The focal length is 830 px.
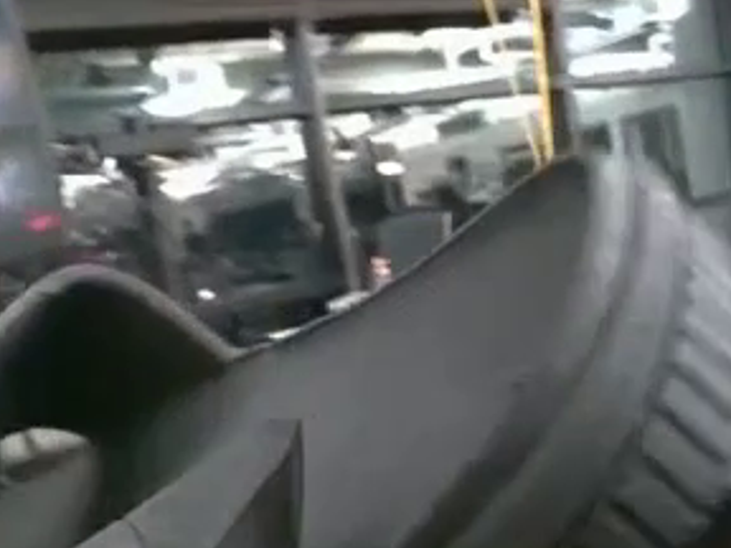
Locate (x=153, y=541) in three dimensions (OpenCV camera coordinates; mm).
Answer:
(-18, 23, 70)

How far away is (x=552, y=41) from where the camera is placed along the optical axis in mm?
4070

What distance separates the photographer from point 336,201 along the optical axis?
143.91 inches

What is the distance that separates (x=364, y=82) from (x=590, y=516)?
12.263ft

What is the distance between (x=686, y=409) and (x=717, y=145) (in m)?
4.945

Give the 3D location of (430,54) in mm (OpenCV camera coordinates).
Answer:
(305, -1010, 3822)

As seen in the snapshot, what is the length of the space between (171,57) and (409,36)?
3.566ft

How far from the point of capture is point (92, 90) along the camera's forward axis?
323.3 centimetres

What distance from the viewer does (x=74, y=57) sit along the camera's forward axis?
3.198m

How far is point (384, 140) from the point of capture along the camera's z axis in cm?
376.1

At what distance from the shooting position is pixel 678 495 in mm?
77

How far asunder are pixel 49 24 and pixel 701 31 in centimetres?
332.3

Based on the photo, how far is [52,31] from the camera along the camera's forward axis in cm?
305.7

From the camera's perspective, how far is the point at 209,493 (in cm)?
8.0

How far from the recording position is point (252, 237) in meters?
3.538

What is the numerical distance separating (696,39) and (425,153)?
1.794 metres

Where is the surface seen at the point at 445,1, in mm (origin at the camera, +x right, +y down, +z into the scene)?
(365, -1221, 3717)

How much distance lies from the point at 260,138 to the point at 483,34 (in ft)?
4.010
